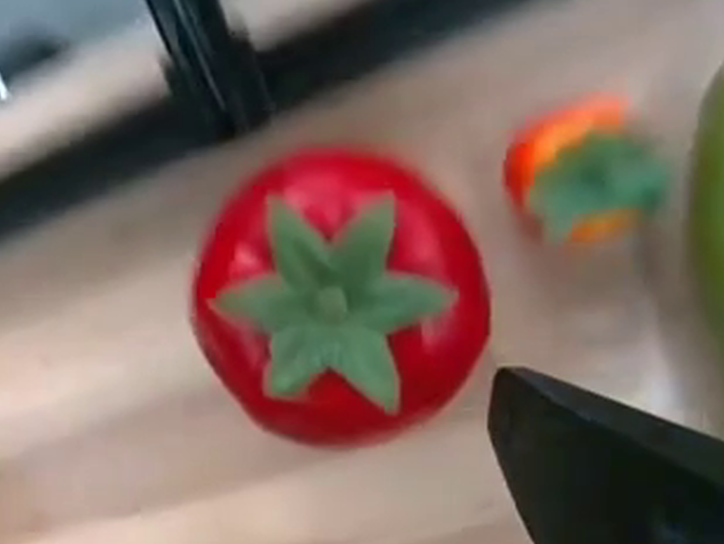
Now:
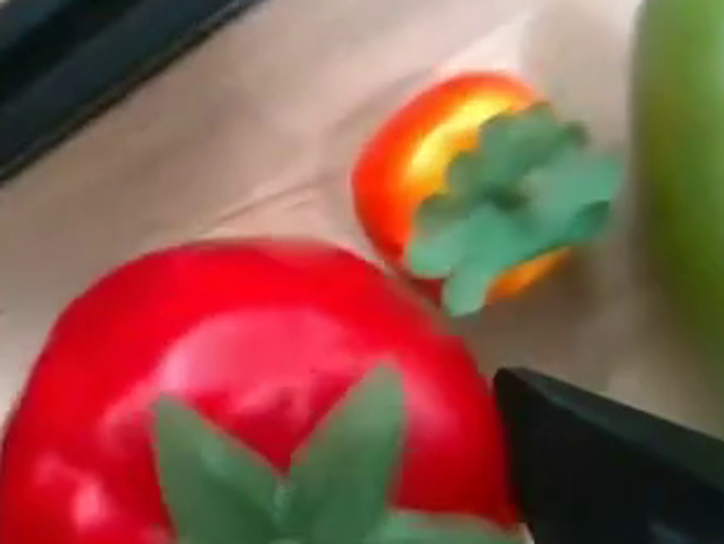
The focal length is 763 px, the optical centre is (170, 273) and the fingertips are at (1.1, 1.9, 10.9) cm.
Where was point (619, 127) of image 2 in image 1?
[684, 152]
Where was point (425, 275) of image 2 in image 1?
[535, 214]
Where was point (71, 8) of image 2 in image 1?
[349, 16]
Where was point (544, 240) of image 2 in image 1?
[613, 206]
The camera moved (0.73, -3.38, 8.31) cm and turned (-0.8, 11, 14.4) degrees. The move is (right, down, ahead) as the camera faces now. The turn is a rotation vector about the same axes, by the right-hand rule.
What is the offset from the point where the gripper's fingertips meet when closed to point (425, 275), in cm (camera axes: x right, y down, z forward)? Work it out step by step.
In image 1: (535, 214)
Lens distortion: small
Without the rotation = (535, 214) rotated by (0.8, -11, -14.4) degrees = (345, 142)
Disparity in y = 142 - 275 = -133 px
Pixels from centre = 142 - 273 = -131 px
Depth = (focal length × move down - pixels from centre × move ahead) / disparity = (763 × (-3.38) - (-131) × 8.31) / (-133) = (-2578.94 - (-1088.61)) / (-133) = -1490.33 / (-133) = 11.2 cm
Right of the camera = (x - centre x) × depth / focal length = (425 - 170) × 11.2 / 763 = 3.7 cm
Down from the camera = (y - centre y) × depth / focal length = (275 - 273) × 11.2 / 763 = 0.0 cm
From the fingertips = (right, down, depth) - fingertips = (3.7, 0.0, 11.2) - (1.1, 1.9, 10.9) = (2.6, -1.9, 0.3) cm
Would closing now pinch that exact spot? maybe
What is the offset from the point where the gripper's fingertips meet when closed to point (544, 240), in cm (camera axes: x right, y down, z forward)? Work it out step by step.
In image 1: (613, 206)
Lens distortion: small
Without the rotation = (613, 206) rotated by (0.8, -11, -14.4) degrees = (408, 119)
Disparity in x = 408 - 544 = -136 px
Pixels from centre = 408 - 170 = 238 px
Depth = (focal length × move right - pixels from centre × move ahead) / disparity = (763 × 0.73 - 238 × 8.31) / (-136) = (556.99 - 1977.78) / (-136) = -1420.79 / (-136) = 10.4 cm
Right of the camera = (x - centre x) × depth / focal length = (544 - 170) × 10.4 / 763 = 5.1 cm
Down from the camera = (y - centre y) × depth / focal length = (240 - 273) × 10.4 / 763 = -0.4 cm
From the fingertips = (right, down, depth) - fingertips = (5.1, -0.4, 10.4) - (1.1, 1.9, 10.9) = (4.0, -2.3, -0.5) cm
Would closing now pinch that exact spot? no
